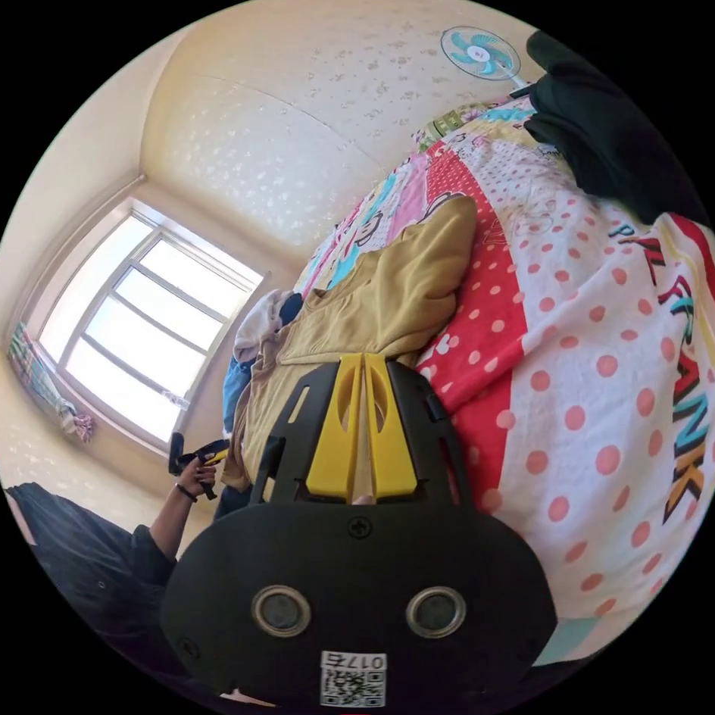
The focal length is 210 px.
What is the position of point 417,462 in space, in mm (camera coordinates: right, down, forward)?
(20, 35, 64)

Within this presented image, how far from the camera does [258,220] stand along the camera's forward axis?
174.7cm

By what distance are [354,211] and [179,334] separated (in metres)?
1.861

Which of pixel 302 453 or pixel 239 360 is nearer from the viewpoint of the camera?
pixel 302 453

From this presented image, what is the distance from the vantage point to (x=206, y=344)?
173.3 centimetres

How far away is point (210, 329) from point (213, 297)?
14.58 inches

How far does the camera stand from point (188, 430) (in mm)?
1375

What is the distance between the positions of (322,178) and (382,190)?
0.686 metres

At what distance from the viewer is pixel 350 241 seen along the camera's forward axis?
0.699 meters

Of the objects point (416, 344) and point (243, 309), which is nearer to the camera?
point (416, 344)

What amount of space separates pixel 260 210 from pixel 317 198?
637 mm

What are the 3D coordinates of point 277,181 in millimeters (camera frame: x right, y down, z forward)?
(-671, -1485, 1360)

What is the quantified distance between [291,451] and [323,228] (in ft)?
6.781

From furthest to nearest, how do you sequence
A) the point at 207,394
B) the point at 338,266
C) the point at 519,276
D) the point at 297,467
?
the point at 207,394 > the point at 338,266 > the point at 519,276 > the point at 297,467

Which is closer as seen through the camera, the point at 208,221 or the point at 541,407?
the point at 541,407

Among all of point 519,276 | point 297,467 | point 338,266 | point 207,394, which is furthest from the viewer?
point 207,394

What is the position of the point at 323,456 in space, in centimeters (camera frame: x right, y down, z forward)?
(-1.2, 3.4, 6.7)

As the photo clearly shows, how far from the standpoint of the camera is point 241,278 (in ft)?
6.692

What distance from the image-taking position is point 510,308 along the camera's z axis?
0.341 ft

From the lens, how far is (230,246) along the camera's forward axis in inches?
72.61

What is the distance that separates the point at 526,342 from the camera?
8.1 cm

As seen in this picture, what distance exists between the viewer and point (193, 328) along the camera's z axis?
167.6cm

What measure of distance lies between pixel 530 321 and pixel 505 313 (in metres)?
0.020
